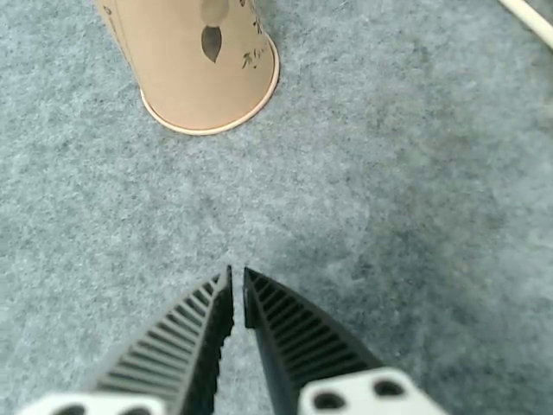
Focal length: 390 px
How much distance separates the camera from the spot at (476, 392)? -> approximately 5.1 inches
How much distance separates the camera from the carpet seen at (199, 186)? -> approximately 6.3 inches
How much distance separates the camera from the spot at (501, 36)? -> approximately 6.3 inches
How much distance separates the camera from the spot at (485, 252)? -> approximately 5.5 inches
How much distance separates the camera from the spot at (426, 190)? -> approximately 5.8 inches
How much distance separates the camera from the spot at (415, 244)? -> approximately 5.7 inches
